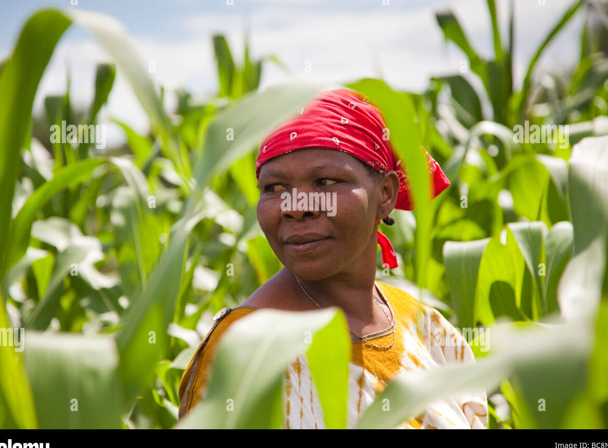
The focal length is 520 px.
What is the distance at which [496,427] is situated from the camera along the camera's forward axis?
43.4 inches

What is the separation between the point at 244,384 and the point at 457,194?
4.49 ft

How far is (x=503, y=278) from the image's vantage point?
3.30 feet

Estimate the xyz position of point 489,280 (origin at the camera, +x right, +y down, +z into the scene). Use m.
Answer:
(0.36, 0.11, 1.02)

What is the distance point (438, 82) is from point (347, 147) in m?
1.26

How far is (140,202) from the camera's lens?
1007mm

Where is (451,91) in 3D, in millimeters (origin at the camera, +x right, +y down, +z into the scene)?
(480, -431, 1699)

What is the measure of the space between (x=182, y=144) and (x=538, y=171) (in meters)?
0.92

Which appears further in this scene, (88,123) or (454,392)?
(88,123)

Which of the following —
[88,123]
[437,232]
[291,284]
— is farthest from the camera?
[88,123]

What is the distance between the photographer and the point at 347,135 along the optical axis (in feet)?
2.63

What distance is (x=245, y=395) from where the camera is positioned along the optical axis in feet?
1.01

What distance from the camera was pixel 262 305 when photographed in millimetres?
824

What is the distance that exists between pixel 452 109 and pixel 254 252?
97 cm

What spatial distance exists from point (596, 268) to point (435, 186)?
742 millimetres

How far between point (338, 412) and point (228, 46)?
179 centimetres

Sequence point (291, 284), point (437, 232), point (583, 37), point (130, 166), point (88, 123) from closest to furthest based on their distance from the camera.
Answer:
point (291, 284) → point (130, 166) → point (437, 232) → point (88, 123) → point (583, 37)

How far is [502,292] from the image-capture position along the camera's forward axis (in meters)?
1.01

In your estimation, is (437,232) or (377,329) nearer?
(377,329)

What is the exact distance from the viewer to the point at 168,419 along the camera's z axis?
1171 mm

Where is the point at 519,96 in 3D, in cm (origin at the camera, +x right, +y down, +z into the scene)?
(65, -38, 157)

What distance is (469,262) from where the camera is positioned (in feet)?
3.02
